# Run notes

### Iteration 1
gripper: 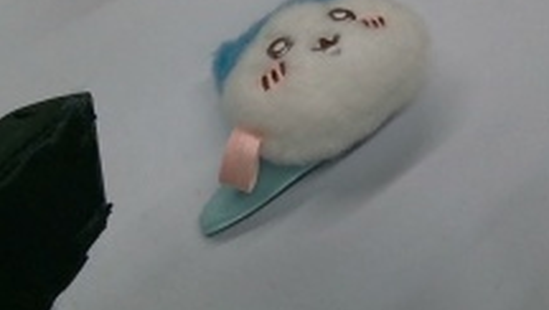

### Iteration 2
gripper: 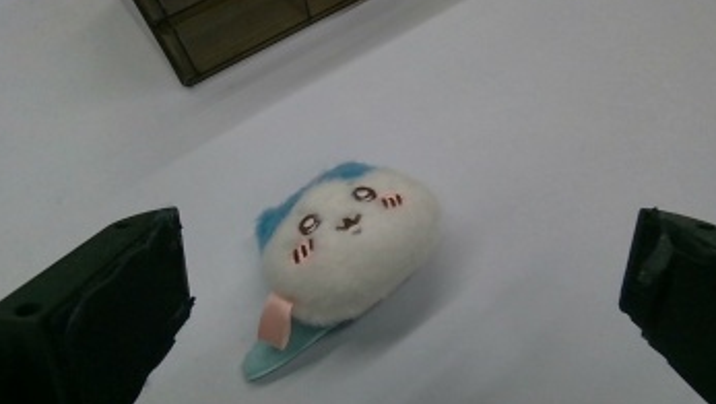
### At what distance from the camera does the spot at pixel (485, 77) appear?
0.223 m

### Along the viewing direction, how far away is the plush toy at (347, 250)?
0.140 m

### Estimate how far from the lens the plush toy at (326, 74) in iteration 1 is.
0.147 m

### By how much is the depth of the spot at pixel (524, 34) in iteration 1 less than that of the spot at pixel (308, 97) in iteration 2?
0.050 m

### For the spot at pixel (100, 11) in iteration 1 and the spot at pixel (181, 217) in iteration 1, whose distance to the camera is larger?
The spot at pixel (100, 11) in iteration 1

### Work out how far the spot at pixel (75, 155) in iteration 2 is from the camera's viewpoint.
0.230 m

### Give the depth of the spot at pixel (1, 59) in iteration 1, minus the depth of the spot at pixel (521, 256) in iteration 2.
0.054 m

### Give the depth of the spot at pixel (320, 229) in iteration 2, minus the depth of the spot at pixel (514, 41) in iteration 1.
-0.035 m

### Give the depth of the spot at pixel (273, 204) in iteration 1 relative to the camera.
0.168 m

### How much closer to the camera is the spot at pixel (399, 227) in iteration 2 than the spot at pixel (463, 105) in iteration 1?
0.027 m

